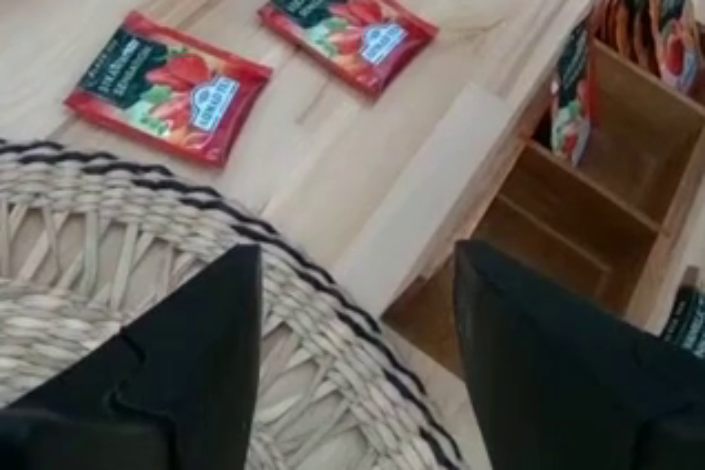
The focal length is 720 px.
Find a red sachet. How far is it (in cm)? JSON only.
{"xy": [167, 89], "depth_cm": 32.5}
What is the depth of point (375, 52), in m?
0.36
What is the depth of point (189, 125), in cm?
31.8
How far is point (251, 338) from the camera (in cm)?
9.0
